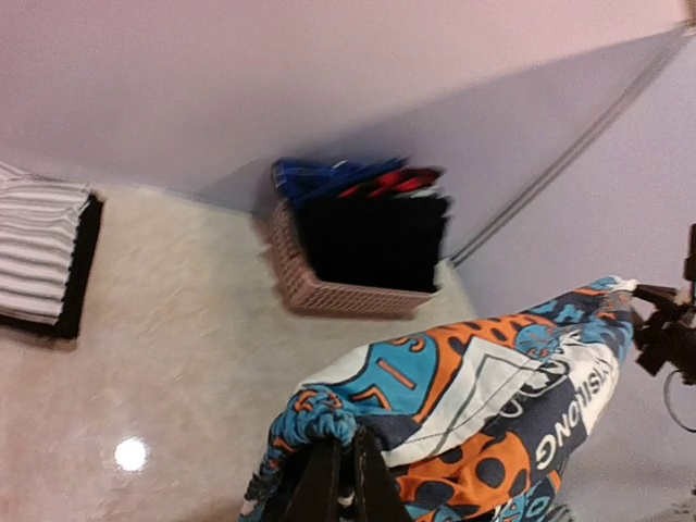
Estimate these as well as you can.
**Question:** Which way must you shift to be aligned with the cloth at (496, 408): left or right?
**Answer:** Right

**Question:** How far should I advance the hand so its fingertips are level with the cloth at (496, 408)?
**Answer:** Roughly 1.9cm

